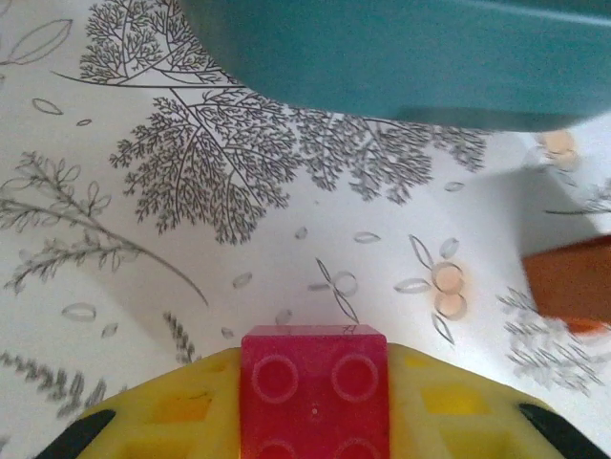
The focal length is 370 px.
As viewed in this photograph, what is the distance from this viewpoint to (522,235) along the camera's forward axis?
0.117 metres

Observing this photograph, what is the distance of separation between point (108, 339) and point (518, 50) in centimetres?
11.5

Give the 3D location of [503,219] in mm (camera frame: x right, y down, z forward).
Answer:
(62, -3, 117)

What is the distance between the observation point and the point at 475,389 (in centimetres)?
6.8

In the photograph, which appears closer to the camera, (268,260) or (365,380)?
(365,380)

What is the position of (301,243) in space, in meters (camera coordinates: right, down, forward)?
(-0.002, 0.004, 0.109)

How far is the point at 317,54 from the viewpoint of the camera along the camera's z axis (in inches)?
2.98

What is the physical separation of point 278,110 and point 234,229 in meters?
0.039

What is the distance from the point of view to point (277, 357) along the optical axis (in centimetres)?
7.5

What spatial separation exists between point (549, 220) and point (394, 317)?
0.199 feet

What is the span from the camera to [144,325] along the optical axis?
0.331 ft

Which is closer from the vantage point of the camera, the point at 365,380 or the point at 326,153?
the point at 365,380

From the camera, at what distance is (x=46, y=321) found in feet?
0.322

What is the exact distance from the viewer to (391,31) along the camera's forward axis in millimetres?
63

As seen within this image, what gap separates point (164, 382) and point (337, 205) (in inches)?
2.58

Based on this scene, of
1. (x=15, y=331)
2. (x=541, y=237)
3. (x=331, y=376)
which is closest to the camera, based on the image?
(x=331, y=376)

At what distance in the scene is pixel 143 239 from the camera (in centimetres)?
10.4

